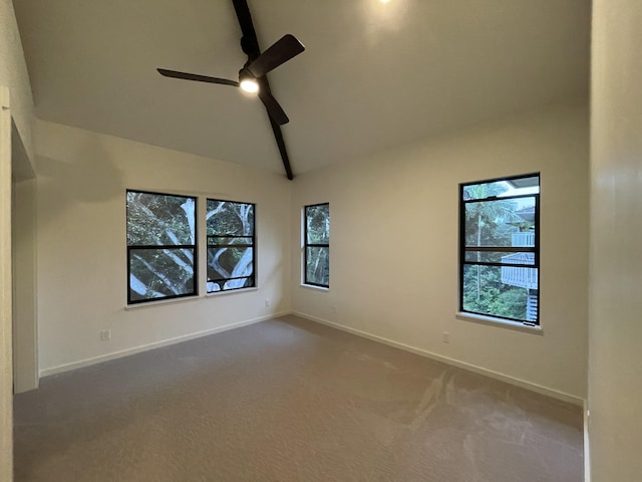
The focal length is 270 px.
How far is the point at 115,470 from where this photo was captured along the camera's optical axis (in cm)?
179

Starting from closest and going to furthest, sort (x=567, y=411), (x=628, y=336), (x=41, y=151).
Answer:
(x=628, y=336)
(x=567, y=411)
(x=41, y=151)

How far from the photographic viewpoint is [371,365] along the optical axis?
328 cm

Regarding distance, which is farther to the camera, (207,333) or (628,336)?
(207,333)

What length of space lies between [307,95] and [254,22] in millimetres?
937

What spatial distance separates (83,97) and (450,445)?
4.81 metres

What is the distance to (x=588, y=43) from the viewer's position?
2.11 meters

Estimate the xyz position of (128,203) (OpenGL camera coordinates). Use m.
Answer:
(-2.59, 0.51, -3.62)

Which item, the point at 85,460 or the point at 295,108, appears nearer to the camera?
the point at 85,460

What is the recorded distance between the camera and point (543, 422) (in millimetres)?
2264

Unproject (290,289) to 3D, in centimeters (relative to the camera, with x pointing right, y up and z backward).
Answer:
(-63, -100, -552)

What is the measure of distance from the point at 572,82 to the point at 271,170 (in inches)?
164

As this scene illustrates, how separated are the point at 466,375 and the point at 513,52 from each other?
325cm

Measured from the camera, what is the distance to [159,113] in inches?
133

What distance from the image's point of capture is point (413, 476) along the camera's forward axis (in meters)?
1.75

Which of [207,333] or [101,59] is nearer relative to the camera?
[101,59]

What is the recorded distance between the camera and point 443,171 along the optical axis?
3.34 meters

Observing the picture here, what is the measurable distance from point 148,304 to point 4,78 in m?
2.92

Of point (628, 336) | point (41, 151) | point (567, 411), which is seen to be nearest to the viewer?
point (628, 336)

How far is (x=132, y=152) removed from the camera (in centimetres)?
359

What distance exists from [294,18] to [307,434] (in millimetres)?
3787

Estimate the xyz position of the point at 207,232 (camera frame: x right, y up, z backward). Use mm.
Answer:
(-1826, 137, -4316)

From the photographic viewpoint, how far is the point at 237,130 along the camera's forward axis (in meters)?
3.99
